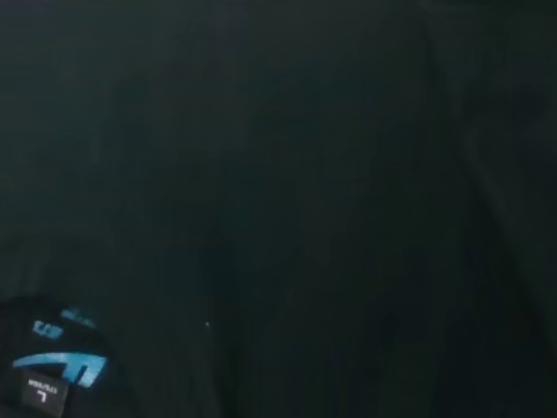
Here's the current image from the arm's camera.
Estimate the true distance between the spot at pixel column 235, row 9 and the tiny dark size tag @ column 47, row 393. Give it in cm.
13.9 centimeters
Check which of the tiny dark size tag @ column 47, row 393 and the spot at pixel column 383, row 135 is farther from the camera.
The tiny dark size tag @ column 47, row 393
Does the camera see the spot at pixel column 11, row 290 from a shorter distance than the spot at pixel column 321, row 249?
No
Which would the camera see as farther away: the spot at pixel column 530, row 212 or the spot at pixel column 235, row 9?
The spot at pixel column 235, row 9
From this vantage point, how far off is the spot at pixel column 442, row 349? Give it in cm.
22.8 centimeters
